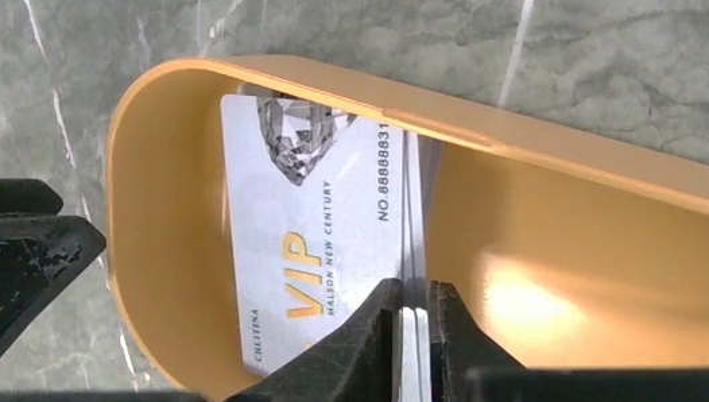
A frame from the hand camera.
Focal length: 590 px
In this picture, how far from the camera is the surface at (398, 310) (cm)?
13 centimeters.
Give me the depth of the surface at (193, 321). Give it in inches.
8 inches.
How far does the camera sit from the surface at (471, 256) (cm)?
17 centimeters.
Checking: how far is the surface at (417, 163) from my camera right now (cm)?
14 centimeters.
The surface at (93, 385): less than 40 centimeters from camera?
Yes.
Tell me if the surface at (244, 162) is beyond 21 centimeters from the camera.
No.
